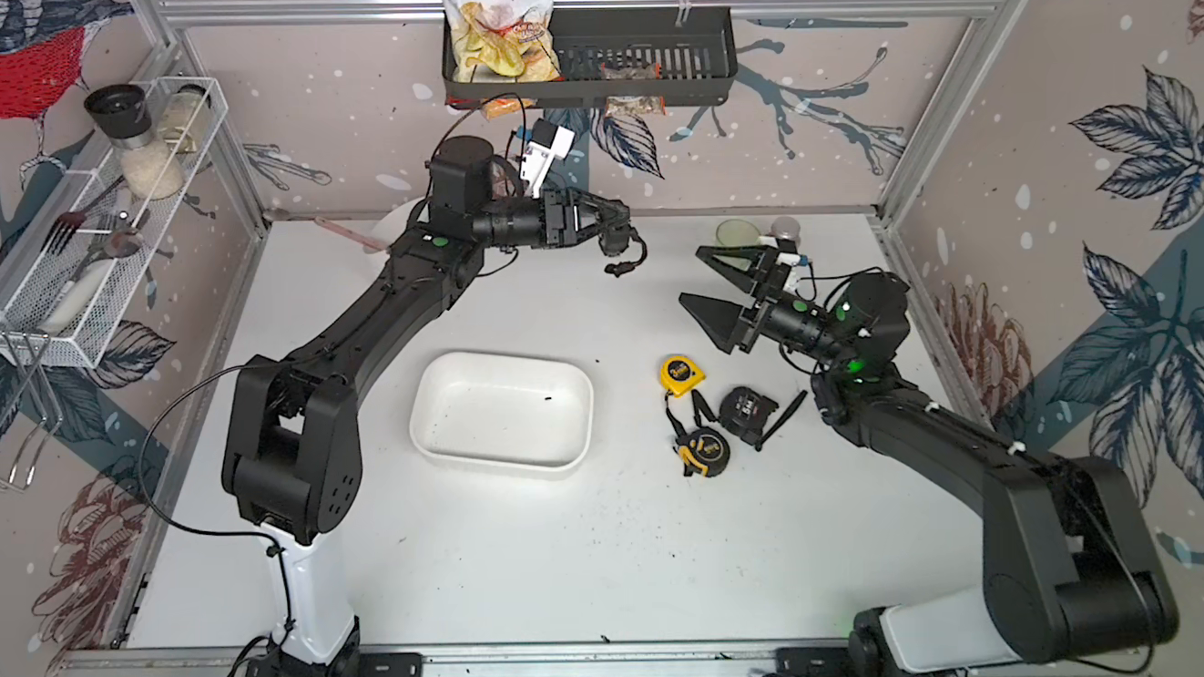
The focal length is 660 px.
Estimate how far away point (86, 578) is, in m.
0.812
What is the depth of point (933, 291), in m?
1.159
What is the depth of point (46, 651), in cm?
75.3
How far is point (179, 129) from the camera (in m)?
0.846
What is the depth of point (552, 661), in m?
0.778
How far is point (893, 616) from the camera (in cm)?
64.1
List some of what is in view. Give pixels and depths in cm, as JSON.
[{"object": "metal fork", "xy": [68, 224], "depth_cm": 72.0}, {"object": "black lid jar", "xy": [150, 171], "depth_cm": 79.2}, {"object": "white wire rack", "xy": [66, 296], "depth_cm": 70.3}, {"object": "pink utensil handle", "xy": [339, 229], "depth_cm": 102.4}, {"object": "metal spoon", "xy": [118, 242], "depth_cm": 71.9}]
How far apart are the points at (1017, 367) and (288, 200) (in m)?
1.233
